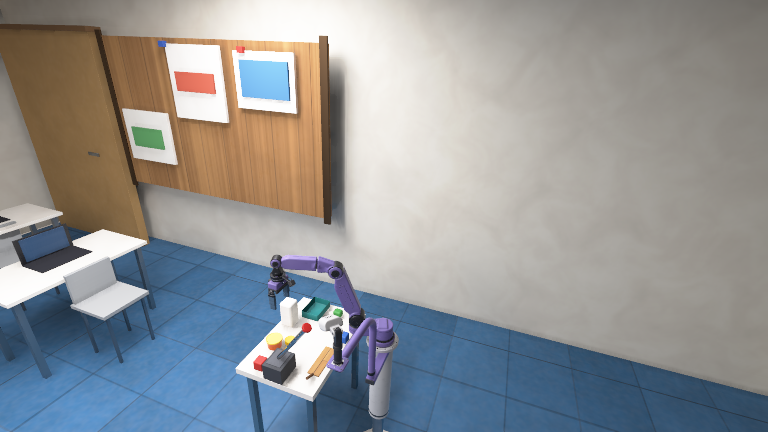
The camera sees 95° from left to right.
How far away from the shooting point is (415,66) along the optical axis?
2821 mm

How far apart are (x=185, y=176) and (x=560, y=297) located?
389.0cm

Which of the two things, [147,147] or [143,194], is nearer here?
[147,147]

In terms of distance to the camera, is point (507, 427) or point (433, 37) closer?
point (507, 427)

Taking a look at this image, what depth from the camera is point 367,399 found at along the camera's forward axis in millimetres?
2627

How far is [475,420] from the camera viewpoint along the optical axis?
98.83 inches

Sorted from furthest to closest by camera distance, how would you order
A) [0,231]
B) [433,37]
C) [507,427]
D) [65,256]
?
[0,231] > [65,256] > [433,37] > [507,427]

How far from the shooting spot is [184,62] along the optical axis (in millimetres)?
3213

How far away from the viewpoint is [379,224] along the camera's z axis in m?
3.47

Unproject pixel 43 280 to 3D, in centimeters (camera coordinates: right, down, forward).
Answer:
(-248.0, 47.0, 259.4)

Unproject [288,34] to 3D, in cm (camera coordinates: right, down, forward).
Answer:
(-82.7, -157.2, 308.5)

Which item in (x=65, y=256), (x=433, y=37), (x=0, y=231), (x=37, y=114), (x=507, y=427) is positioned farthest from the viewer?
(x=37, y=114)

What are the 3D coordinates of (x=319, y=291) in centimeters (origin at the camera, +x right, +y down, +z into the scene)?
(-69.1, 80.8, 381.3)

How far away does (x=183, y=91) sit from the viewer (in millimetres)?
3336

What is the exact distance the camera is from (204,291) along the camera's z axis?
3.73m

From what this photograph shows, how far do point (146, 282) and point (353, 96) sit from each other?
8.412ft

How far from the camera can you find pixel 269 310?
349.4cm

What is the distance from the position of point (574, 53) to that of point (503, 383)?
8.167ft

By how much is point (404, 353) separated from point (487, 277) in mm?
1014

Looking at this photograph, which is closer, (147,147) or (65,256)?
(65,256)

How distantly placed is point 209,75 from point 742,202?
4.20 metres

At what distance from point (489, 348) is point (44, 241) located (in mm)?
3779

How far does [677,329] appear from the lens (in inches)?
112.73
